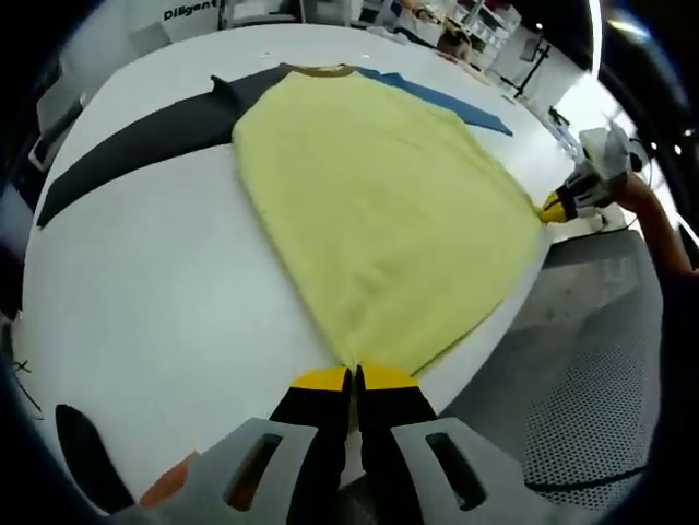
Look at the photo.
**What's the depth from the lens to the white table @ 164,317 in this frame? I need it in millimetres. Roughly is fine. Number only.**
103

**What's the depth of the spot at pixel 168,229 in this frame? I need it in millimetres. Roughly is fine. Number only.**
124

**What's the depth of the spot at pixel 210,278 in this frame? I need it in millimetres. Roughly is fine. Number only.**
122

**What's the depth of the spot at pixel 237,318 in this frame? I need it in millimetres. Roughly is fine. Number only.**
118

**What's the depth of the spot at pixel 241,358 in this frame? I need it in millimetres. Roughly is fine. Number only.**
110

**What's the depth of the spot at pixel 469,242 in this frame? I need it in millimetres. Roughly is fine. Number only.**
190

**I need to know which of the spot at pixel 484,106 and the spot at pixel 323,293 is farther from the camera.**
spot at pixel 484,106

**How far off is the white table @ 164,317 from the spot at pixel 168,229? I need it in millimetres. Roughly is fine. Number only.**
63

